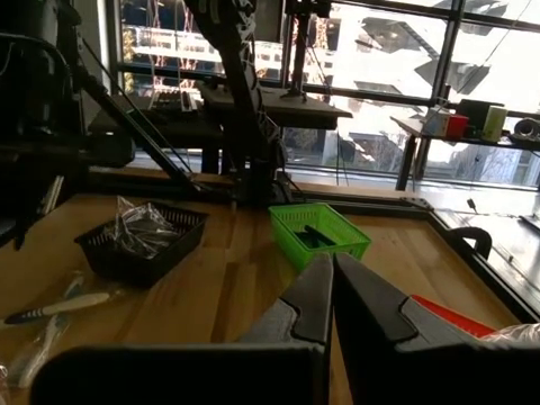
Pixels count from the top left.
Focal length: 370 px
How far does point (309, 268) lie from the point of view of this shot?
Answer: 9 cm
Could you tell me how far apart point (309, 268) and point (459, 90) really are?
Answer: 392 cm
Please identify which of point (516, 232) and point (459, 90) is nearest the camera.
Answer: Point (516, 232)
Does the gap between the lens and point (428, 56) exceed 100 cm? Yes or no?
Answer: Yes
